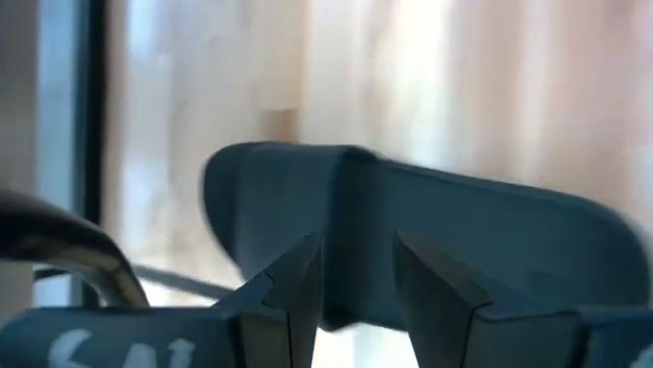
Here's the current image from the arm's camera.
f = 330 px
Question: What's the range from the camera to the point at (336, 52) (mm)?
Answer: It's about 212 millimetres away.

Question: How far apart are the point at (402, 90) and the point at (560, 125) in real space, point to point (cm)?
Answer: approx 8.1 centimetres

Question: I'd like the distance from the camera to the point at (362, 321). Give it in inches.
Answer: About 7.6 inches.

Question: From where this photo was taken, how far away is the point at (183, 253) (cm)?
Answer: About 28.0 centimetres from the camera.

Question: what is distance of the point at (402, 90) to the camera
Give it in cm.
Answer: About 19.2 centimetres.

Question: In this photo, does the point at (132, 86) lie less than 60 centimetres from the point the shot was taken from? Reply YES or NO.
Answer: YES

